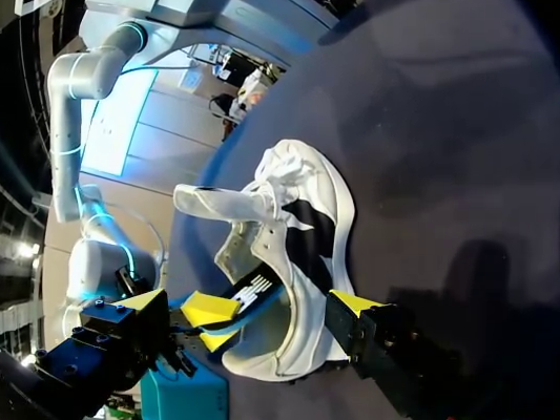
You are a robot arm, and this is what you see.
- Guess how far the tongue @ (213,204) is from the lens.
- About 17.0 centimetres
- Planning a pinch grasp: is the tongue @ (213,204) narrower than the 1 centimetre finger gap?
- No
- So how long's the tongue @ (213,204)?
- About 8.3 centimetres
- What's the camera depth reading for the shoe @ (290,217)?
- About 20.1 centimetres
